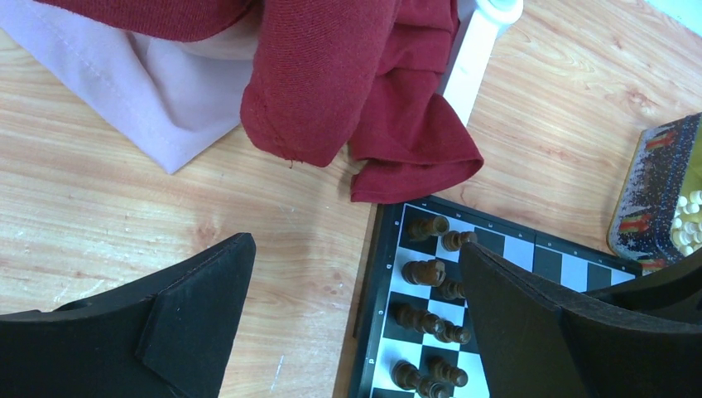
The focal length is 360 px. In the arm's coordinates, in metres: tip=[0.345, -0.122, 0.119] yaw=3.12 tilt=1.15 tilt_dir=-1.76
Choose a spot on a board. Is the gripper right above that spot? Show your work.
Board: pixel (579, 267)
Spot straight below the gripper: (300, 264)
Gap right in the image ≈ 0.247 m
Gap up in the image ≈ 0.008 m
Image right, in the arm's axes = (cos(yaw), sin(yaw)) = (cos(3.12), sin(3.12)) = (-1.000, 0.022)
Image up, in the arm's axes = (-sin(yaw), cos(yaw)) = (-0.022, -1.000)
Move = gap right × image right + gap up × image up = 0.247 × (-1.000, 0.022) + 0.008 × (-0.022, -1.000) = (-0.247, -0.003) m
Goal = tip + move = (0.345, -0.122) + (-0.247, -0.003) = (0.098, -0.125) m
Length of the move = √((-0.247)² + (-0.003)²) = 0.247 m
Lined up (within 0.02 m)? 0.247 ≥ 0.02, so no
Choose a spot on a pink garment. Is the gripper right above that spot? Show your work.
Pink garment: pixel (164, 91)
Spot straight below the gripper: (300, 264)
Gap right in the image ≈ -0.096 m
Gap up in the image ≈ 0.098 m
Image right, in the arm's axes = (cos(yaw), sin(yaw)) = (cos(3.12), sin(3.12)) = (-1.000, 0.022)
Image up, in the arm's axes = (-sin(yaw), cos(yaw)) = (-0.022, -1.000)
Move = gap right × image right + gap up × image up = -0.096 × (-1.000, 0.022) + 0.098 × (-0.022, -1.000) = (0.094, -0.100) m
Goal = tip + move = (0.345, -0.122) + (0.094, -0.100) = (0.439, -0.222) m
Length of the move = √(0.094² + (-0.100)²) = 0.137 m
Lined up (within 0.02 m)? 0.137 ≥ 0.02, so no
